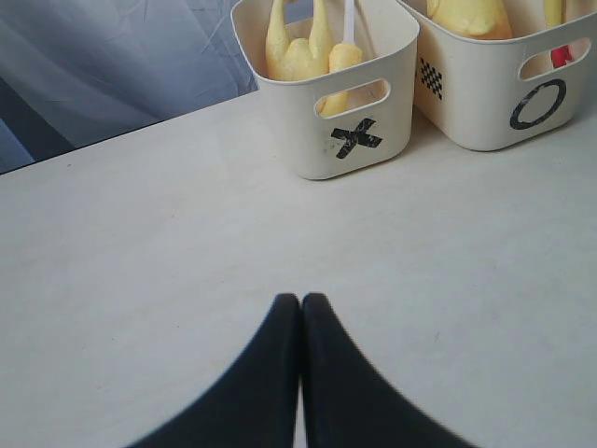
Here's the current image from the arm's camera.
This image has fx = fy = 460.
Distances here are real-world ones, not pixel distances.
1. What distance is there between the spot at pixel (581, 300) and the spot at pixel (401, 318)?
about 14.9 cm
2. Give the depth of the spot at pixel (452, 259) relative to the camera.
about 43.9 cm
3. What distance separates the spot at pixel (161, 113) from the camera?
about 91.6 cm
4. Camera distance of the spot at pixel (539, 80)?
about 46.8 cm
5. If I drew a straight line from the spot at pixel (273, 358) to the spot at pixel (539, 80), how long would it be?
about 48.2 cm
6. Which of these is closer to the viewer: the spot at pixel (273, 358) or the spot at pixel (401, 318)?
the spot at pixel (273, 358)
